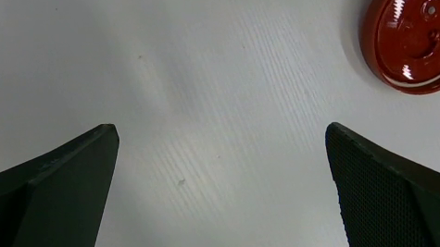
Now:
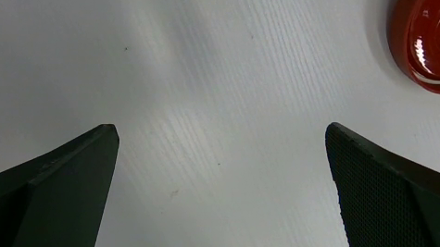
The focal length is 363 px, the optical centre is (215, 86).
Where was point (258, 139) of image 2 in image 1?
[253, 135]
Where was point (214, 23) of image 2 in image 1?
[211, 35]
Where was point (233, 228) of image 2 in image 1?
[234, 217]
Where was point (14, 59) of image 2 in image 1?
[48, 65]
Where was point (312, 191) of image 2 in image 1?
[304, 184]
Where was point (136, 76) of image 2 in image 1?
[147, 79]
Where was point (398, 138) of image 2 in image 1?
[379, 136]
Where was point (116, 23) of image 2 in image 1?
[131, 36]
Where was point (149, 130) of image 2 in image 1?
[158, 126]
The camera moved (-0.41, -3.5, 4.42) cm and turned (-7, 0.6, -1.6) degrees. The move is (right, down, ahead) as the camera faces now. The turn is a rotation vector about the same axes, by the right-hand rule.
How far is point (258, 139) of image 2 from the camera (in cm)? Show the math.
In image 1: (253, 135)
Lens distortion: small
Corrected for the turn = (253, 135) rotated by (7, -0.6, 1.6) degrees = (248, 91)
Disparity in y = 91 - 139 = -48 px
Pixels from centre = 91 - 86 = 5 px
Depth = (focal length * move down - pixels from centre * move ahead) / disparity = (363 * (-3.5) - 5 * 4.42) / (-48) = (-1270.5 - 22.1) / (-48) = -1292.6 / (-48) = 26.9 cm
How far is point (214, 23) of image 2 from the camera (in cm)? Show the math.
In image 1: (211, 35)
Lens distortion: small
Corrected for the turn = (211, 35) rotated by (7, -0.6, 1.6) degrees = (209, -11)
Disparity in y = -11 - 23 = -34 px
Pixels from centre = -11 - 86 = -97 px
Depth = (focal length * move down - pixels from centre * move ahead) / disparity = (363 * (-3.5) - (-97) * 4.42) / (-34) = (-1270.5 - (-428.74)) / (-34) = -841.76 / (-34) = 24.8 cm
